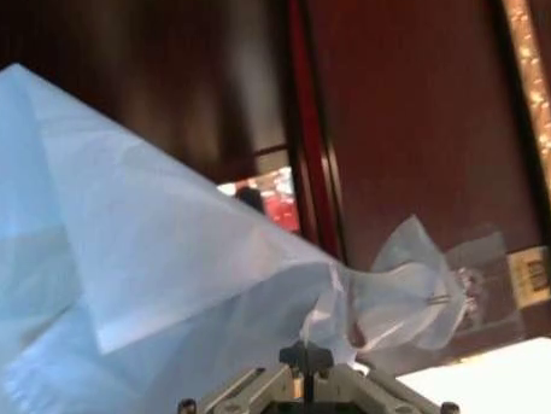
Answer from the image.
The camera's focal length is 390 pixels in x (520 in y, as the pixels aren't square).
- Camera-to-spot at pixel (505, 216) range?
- 31.4 cm
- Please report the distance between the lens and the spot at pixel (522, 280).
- 29.4 cm
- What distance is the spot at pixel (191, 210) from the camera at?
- 25.7 cm
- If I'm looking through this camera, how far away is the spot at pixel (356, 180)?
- 34.0 cm
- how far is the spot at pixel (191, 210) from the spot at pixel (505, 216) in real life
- 24.9 cm
